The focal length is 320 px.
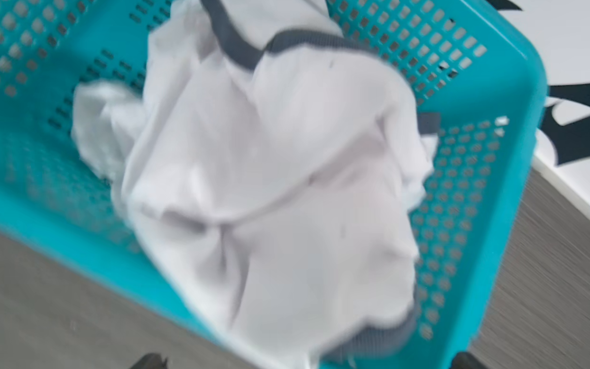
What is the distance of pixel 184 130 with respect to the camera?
6.69 inches

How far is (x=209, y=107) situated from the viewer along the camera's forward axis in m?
0.18

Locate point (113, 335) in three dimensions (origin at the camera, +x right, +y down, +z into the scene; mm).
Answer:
(-132, 102, 230)

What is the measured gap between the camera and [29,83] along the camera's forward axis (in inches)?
8.96

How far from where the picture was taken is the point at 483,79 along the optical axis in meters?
0.26

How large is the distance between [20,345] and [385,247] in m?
0.25

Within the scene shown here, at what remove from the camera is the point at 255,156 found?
170 mm

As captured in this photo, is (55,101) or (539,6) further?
(539,6)

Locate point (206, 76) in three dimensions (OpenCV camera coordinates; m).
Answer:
(-0.053, -0.061, 0.194)

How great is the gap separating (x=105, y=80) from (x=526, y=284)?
44.4 centimetres

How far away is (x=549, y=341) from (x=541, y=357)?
2.1 cm

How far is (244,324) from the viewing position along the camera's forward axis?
0.444 feet

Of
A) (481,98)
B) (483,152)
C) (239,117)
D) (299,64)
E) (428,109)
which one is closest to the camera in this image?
(299,64)

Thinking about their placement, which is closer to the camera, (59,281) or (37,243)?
(37,243)

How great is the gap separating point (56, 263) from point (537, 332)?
0.45m

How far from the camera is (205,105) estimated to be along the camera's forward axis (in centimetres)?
18.3

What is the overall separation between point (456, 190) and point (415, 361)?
0.406ft

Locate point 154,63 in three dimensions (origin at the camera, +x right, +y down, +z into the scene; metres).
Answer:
(-0.084, -0.067, 0.193)

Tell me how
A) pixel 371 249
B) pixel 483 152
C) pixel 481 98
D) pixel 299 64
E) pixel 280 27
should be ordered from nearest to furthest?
pixel 371 249 < pixel 299 64 < pixel 280 27 < pixel 483 152 < pixel 481 98

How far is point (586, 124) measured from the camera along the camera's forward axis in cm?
33.1

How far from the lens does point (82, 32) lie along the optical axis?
24.9cm

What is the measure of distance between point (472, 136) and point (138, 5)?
0.970 feet

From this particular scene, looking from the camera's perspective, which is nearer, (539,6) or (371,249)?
(371,249)
